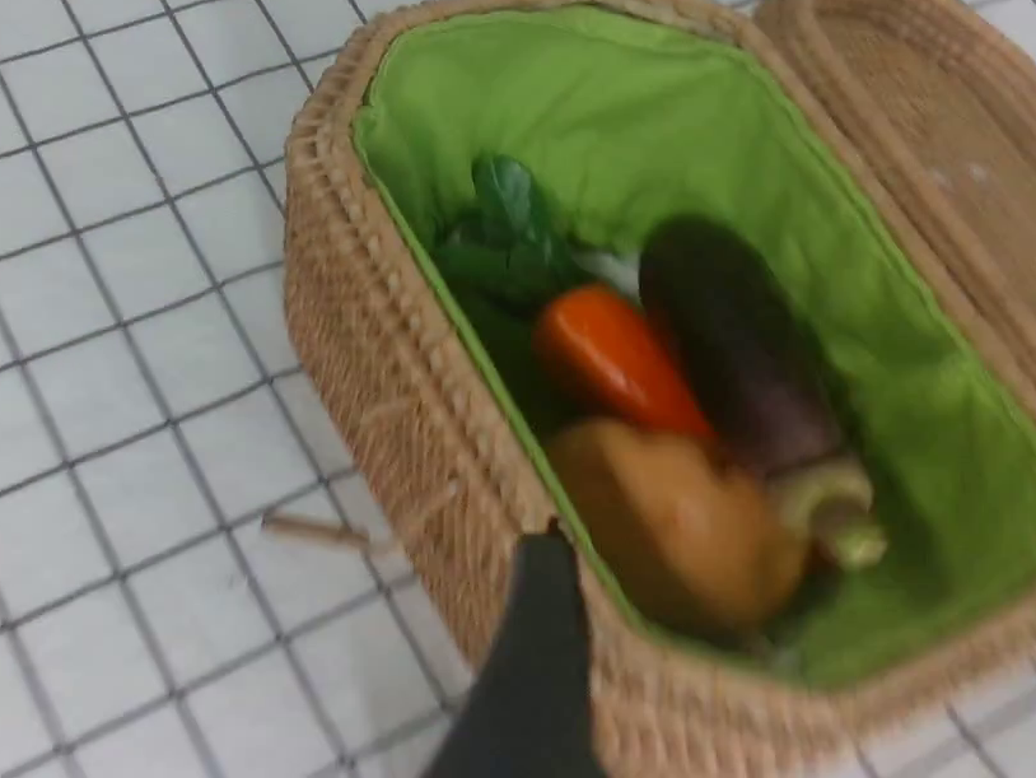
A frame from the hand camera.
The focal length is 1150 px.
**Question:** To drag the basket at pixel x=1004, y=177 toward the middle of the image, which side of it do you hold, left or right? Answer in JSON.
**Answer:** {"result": "left"}

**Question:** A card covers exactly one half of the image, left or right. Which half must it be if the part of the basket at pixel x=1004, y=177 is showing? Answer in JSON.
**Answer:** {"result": "left"}

